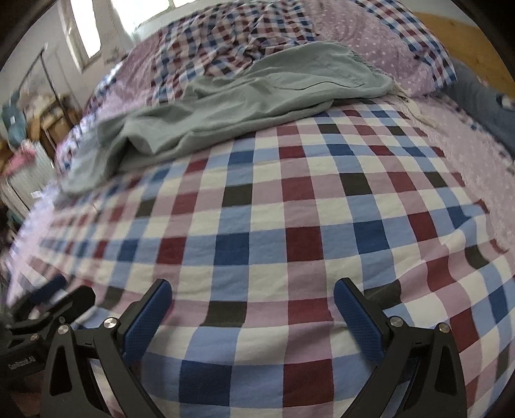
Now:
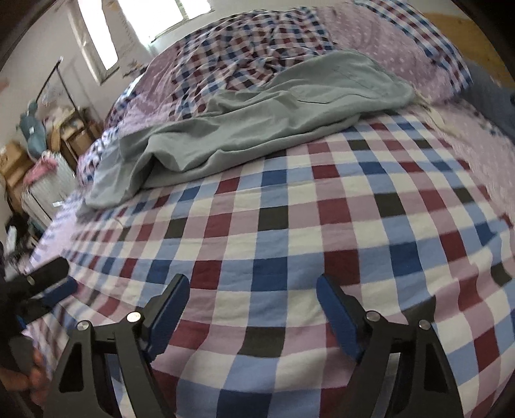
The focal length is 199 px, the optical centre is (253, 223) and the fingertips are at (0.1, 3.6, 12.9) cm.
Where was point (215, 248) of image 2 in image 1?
[181, 224]
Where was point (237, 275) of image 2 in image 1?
[200, 250]
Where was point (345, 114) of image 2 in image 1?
[318, 100]
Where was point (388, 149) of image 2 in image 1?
[359, 133]
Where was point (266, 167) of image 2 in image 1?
[234, 148]
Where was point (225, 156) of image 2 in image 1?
[196, 139]
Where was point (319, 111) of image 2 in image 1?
[292, 97]
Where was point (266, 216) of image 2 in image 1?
[230, 193]
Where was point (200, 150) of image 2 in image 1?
[173, 134]
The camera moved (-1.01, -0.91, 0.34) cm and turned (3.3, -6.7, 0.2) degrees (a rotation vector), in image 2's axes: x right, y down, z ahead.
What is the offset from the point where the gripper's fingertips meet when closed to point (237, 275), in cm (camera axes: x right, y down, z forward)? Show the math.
In image 1: (200, 250)
Lens distortion: small
With the camera's turn undone = (200, 250) rotated by (-3.3, 6.7, -0.2) degrees = (224, 261)
Shift in y = 261 − 275 = -14 px
Pixels from centre = 261 − 223 = 38 px
Depth = (focal length × move down − pixels from centre × move ahead) / shift = (199 × (-0.91) − 38 × 0.34) / (-14) = (-181.09 − 12.92) / (-14) = -194.01 / (-14) = 13.9 cm
Right of the camera = (x − centre x) × depth / focal length = (237 − 253) × 13.9 / 199 = -1.1 cm
Down from the camera = (y − centre y) × depth / focal length = (275 − 223) × 13.9 / 199 = 3.6 cm
From the fingertips = (right, down, depth) − fingertips = (-1.1, 3.6, 13.9) − (0.1, 3.6, 12.9) = (-1.2, 0.0, 1.0) cm
Between the fingers? maybe
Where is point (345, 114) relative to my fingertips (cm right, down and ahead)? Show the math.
In image 1: (318, 100)
Lens distortion: too large to triangulate
Depth by eye ≈ 22.0 cm
Right of the camera ≈ 12.4 cm
Down from the camera ≈ -14.8 cm
From the fingertips = (right, down, depth) − fingertips = (12.4, -14.8, 22.0) − (0.1, 3.6, 12.9) = (12.3, -18.4, 9.1) cm
Between the fingers? no
